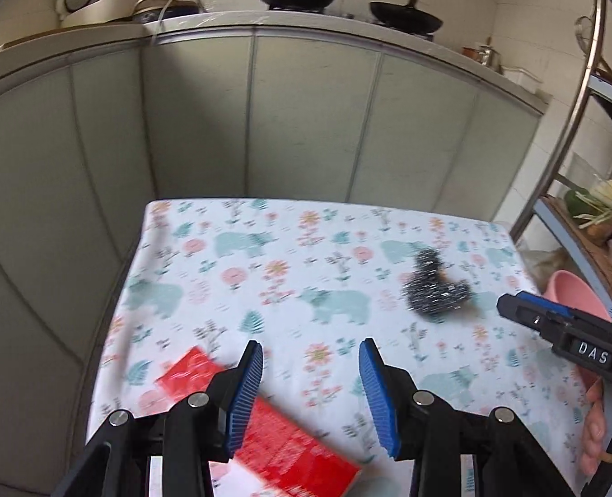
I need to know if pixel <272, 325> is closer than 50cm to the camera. yep
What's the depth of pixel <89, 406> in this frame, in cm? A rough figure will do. 46cm
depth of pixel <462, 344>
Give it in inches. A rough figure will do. 9in
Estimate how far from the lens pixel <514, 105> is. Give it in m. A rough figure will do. 0.76m
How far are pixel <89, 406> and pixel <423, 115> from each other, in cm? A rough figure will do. 135cm
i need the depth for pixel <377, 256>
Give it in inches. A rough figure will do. 12in
